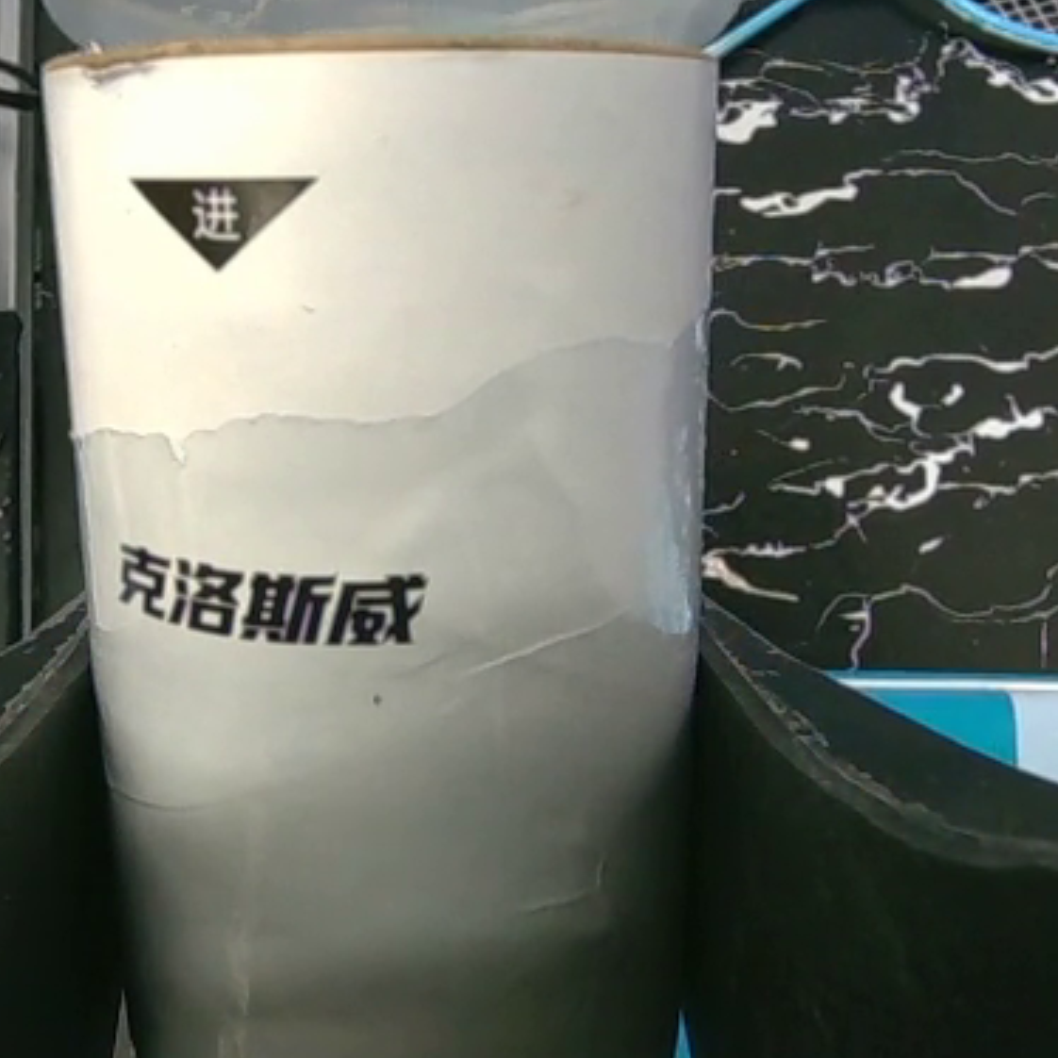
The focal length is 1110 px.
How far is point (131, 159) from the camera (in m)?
0.076
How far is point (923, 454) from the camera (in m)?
0.422
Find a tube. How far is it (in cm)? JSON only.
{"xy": [383, 473], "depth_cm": 7.8}
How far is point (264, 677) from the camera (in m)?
0.083
